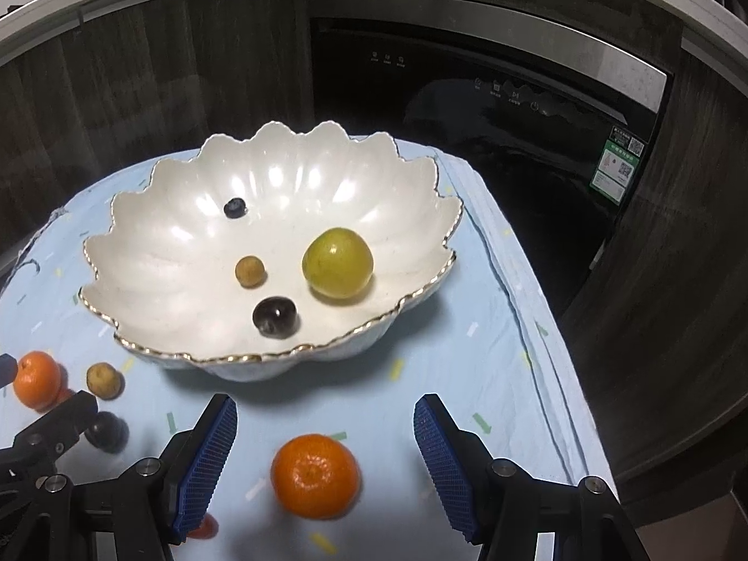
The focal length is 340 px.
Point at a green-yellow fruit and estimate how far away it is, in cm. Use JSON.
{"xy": [337, 263], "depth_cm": 21.7}
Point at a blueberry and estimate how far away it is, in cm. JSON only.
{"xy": [275, 313], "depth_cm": 21.6}
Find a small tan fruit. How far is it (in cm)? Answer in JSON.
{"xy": [102, 379], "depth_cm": 19.6}
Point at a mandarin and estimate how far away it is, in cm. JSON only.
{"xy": [315, 474], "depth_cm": 14.7}
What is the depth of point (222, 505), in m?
0.162
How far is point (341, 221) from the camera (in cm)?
30.6
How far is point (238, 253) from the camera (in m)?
0.287
